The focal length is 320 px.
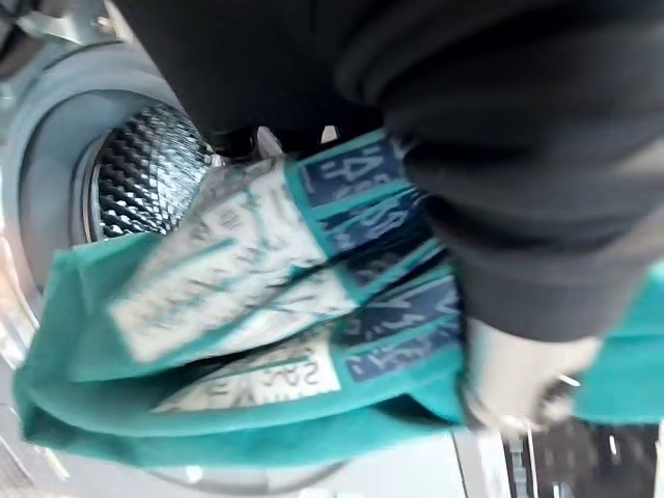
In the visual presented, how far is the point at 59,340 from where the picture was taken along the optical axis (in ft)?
0.420

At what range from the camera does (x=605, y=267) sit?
0.062m

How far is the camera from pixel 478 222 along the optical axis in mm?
70

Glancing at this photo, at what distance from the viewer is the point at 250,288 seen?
3.79 inches

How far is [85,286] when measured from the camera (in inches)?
5.12

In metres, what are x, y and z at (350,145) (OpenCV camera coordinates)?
(0.003, -0.032, 0.083)

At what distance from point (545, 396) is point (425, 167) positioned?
0.226ft

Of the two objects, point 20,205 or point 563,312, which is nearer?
point 563,312

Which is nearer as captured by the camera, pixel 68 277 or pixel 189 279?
pixel 189 279

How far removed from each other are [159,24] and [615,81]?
8.3 centimetres

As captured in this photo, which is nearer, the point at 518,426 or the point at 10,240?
the point at 518,426

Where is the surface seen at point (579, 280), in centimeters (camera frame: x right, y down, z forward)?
(4.8, 0.2, 6.4)

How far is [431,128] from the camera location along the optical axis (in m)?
0.065

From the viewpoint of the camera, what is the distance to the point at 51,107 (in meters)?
0.305

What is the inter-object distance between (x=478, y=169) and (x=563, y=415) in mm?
71

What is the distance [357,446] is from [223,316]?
0.062 m

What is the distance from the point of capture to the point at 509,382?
3.48 inches

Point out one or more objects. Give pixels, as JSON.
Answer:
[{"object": "drum", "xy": [145, 156]}, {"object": "cloth", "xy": [240, 341]}]
